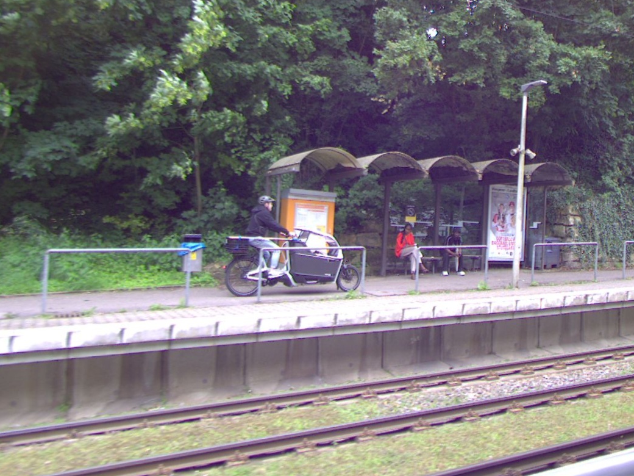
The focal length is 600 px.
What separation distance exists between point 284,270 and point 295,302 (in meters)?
1.39

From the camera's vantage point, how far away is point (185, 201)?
675 inches

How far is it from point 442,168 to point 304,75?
394cm

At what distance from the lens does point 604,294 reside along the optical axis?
11.6 m

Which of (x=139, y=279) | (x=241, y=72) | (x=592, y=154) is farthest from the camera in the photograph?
(x=592, y=154)

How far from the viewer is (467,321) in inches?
440

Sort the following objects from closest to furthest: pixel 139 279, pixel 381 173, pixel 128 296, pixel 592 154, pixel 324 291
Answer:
pixel 128 296
pixel 324 291
pixel 139 279
pixel 381 173
pixel 592 154

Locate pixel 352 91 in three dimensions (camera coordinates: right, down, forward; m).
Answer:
(1.10, -4.34, 18.43)

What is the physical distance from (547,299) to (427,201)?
606 centimetres

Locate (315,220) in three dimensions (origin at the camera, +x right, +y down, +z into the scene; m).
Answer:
(0.00, -0.37, 13.50)

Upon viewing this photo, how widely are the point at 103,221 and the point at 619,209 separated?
1441 cm

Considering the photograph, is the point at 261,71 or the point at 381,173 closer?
the point at 261,71

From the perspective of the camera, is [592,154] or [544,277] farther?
[592,154]

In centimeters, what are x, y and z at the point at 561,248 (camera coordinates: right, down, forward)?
(687, 30, 1618)

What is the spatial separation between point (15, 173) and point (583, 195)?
1459 centimetres

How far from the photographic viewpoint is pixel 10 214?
628 inches

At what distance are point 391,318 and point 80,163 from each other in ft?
25.7

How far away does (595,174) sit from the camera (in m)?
18.1

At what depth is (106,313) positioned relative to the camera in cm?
898

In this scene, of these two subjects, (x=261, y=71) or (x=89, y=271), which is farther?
(x=261, y=71)

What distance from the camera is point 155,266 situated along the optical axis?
13816mm

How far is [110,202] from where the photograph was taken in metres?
17.0

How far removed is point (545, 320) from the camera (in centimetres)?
1198
